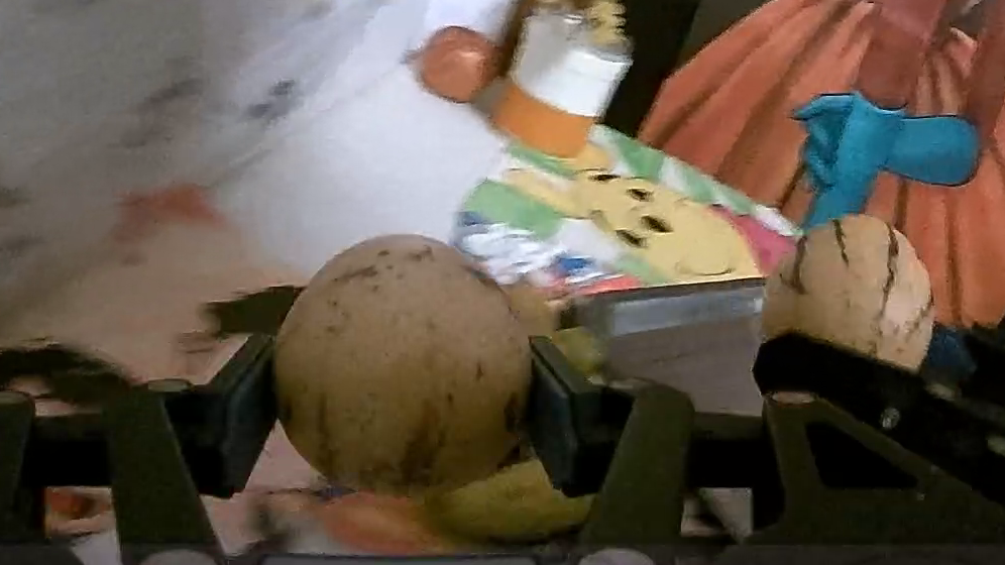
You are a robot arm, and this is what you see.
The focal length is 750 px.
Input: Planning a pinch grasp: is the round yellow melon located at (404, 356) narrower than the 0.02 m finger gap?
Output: nope
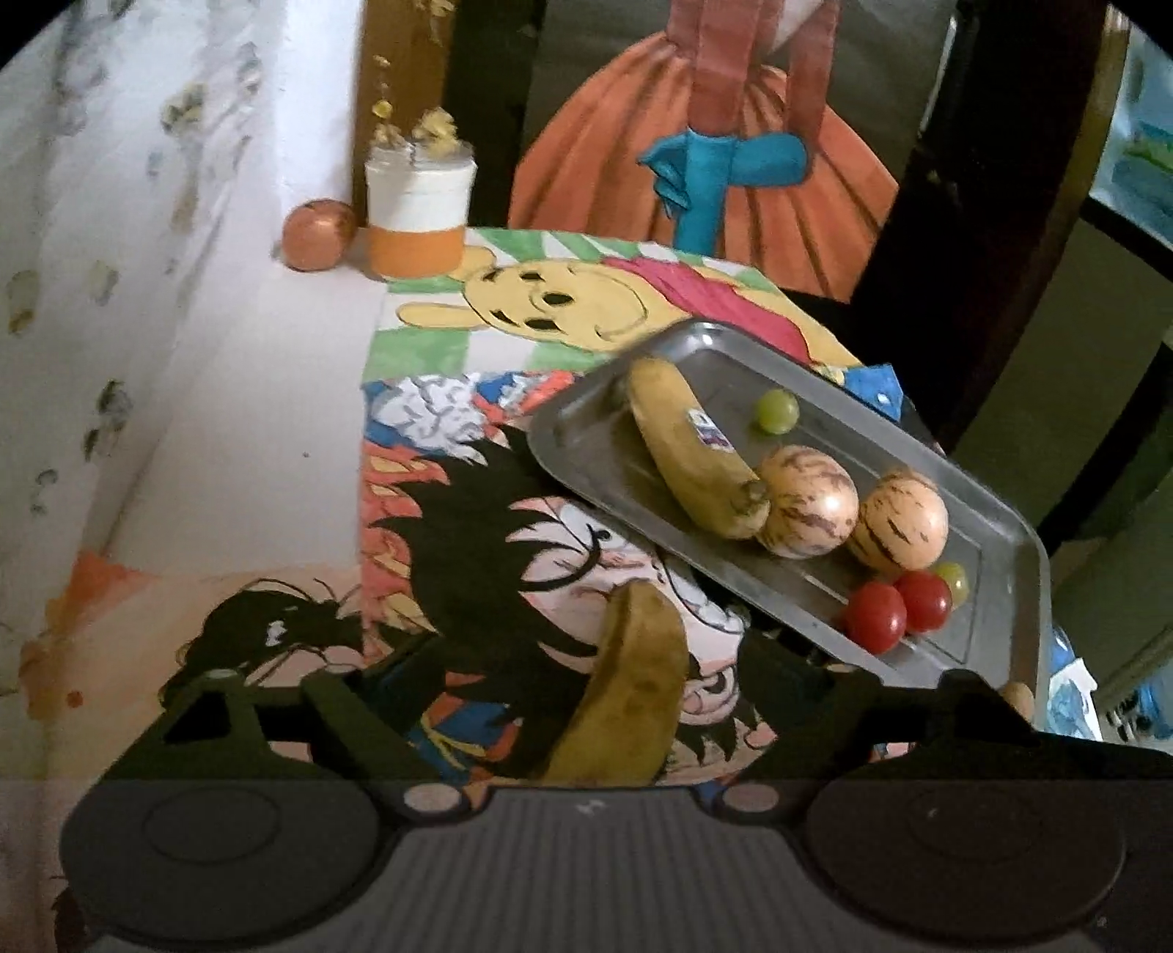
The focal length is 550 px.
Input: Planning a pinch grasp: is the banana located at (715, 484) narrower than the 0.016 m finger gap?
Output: nope
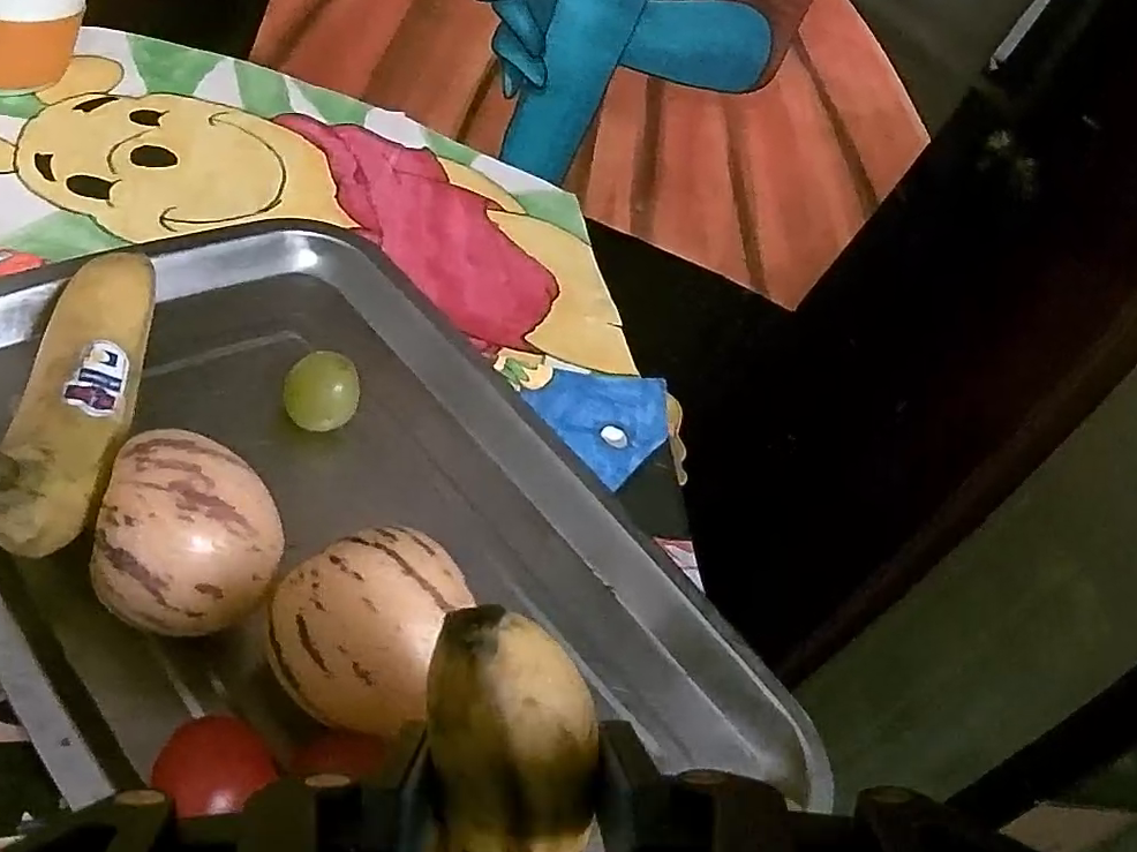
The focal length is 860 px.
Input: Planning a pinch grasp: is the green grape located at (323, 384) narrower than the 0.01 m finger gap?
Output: nope
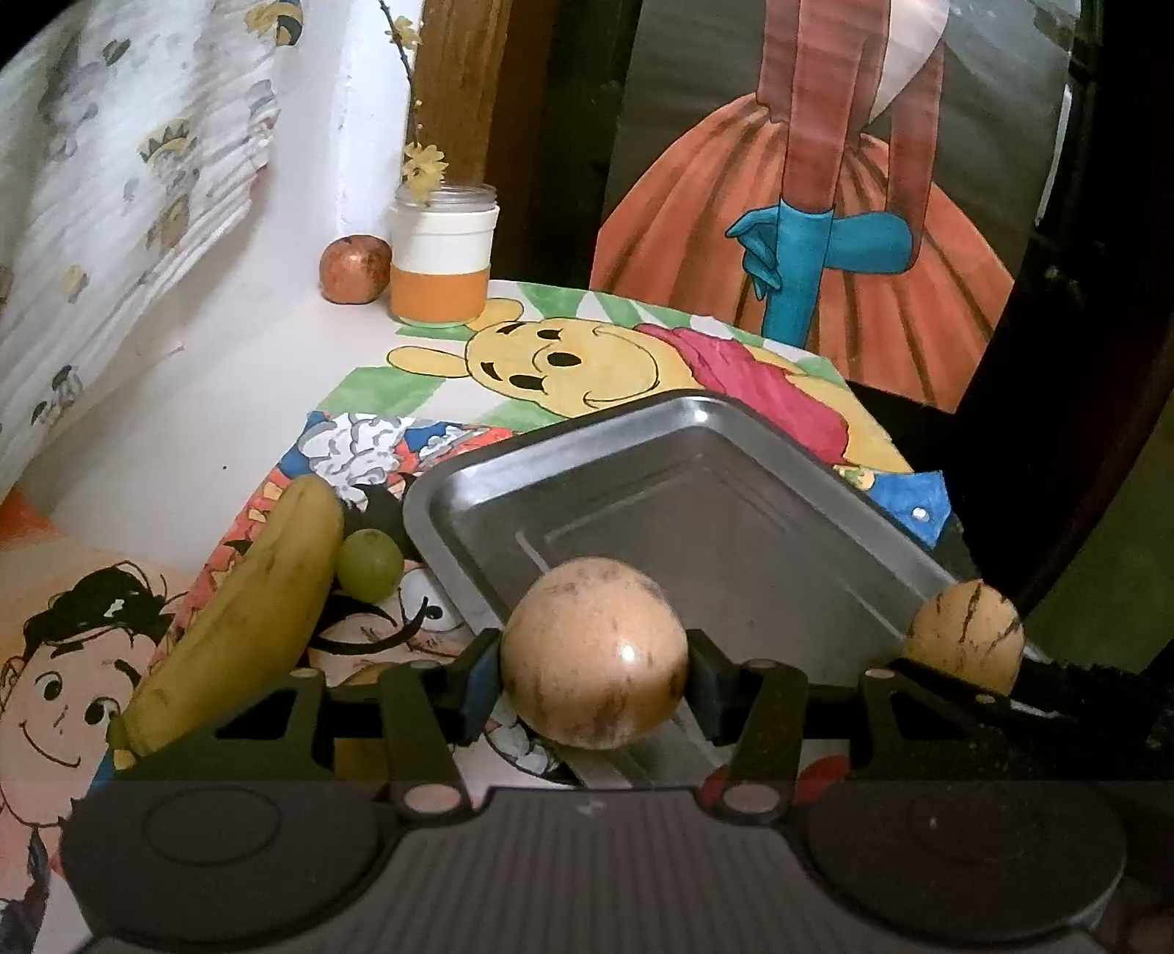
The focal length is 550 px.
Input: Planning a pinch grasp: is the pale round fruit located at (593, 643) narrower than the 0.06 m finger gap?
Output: yep
